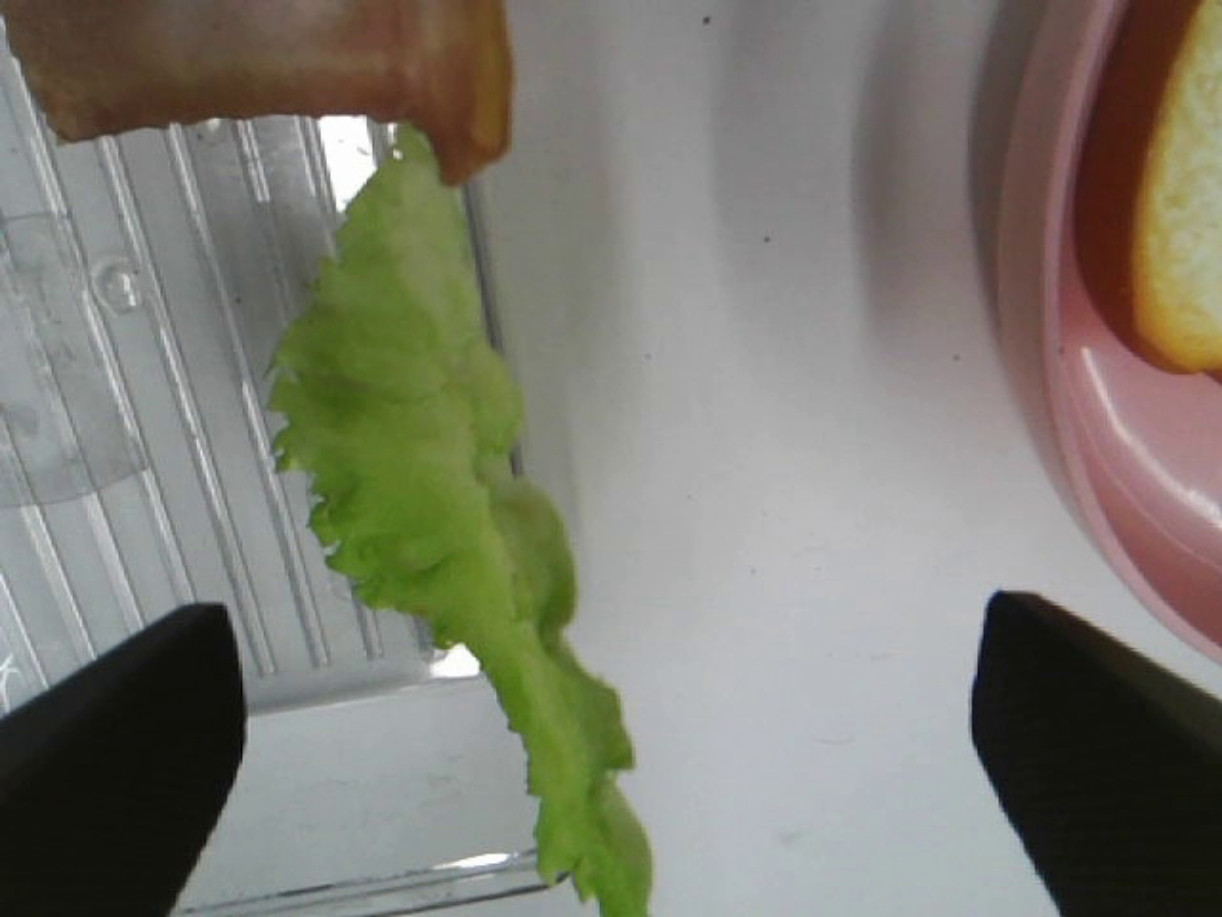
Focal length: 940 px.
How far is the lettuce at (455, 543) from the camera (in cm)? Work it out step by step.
Physical size ≈ 4.4 cm
Opposite edges: (345, 579), (556, 511)
Size in the image = √((556 − 345)² + (579 − 511)²) = 222 px
Depth = focal length × physical size / size in the image = 940 × 4.4 / 222 = 18.6 cm
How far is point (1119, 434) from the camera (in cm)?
18.9
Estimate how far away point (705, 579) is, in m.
0.202
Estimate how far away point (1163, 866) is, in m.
0.086
